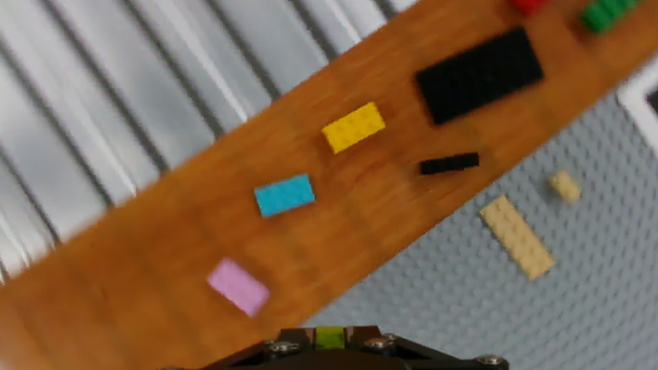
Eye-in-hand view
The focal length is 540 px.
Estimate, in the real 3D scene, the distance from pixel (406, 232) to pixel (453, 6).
~13.0 cm
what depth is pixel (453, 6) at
Its depth is about 30.8 cm.
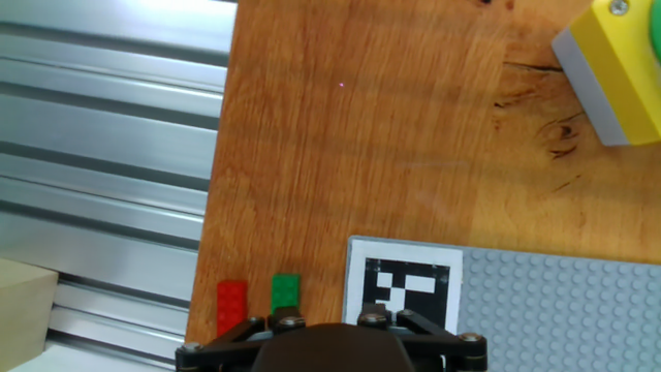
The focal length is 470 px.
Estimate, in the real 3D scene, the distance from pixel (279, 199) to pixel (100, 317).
~14.7 cm
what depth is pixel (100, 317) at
Its depth is about 31.3 cm.
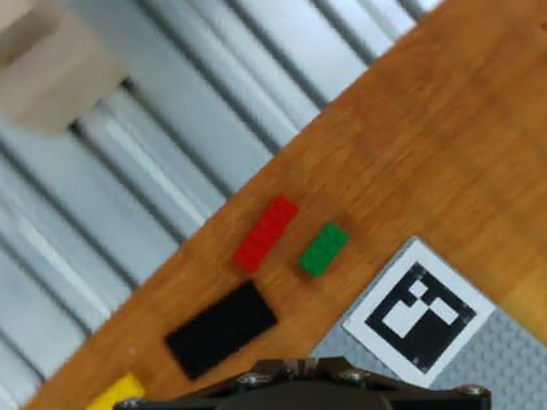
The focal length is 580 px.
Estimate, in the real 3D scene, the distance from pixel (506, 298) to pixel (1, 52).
~31.2 cm
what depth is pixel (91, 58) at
Its depth is about 31.2 cm.
